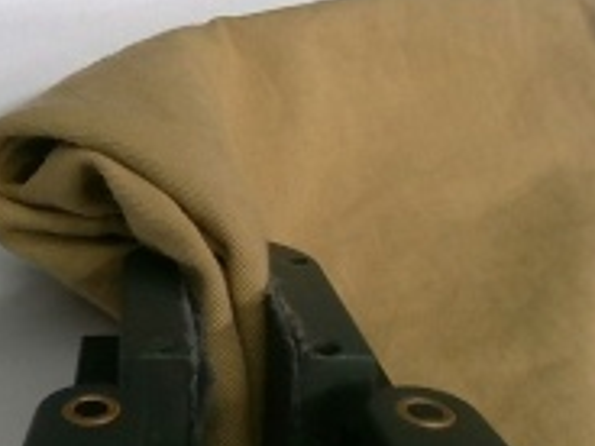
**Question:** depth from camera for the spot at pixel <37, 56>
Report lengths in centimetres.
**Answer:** 13.8cm

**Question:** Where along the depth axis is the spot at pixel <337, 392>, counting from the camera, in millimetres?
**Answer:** 77mm

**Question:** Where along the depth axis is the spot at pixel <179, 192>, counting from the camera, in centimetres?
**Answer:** 8.3cm

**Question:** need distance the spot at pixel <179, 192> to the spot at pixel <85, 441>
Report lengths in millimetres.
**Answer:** 32mm

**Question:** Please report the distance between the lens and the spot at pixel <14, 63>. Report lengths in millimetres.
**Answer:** 134mm

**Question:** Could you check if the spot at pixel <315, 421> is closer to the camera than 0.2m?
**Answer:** Yes

